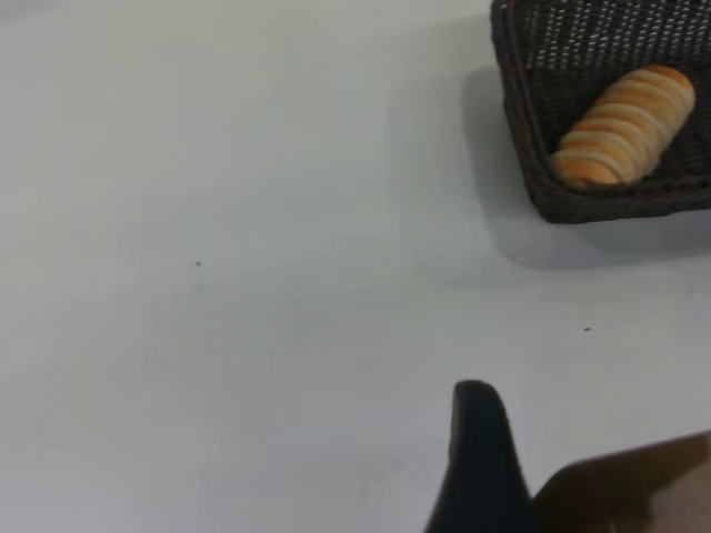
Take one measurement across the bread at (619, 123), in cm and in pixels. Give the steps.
Actual size ≈ 6.4 cm
Edge pixels: (596, 102), (659, 160)
Apparent size = √((659 - 596)² + (160 - 102)²) = 86 px
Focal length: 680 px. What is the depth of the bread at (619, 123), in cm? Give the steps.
Depth = focal length · actual size / apparent size = 680 · 6.4 / 86 = 50.6 cm
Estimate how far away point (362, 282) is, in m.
0.521
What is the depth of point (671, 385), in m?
0.485
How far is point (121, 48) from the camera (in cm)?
62.3
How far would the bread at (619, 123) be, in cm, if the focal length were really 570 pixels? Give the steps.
Depth = focal length · actual size / apparent size = 570 · 6.4 / 86 = 42.4 cm
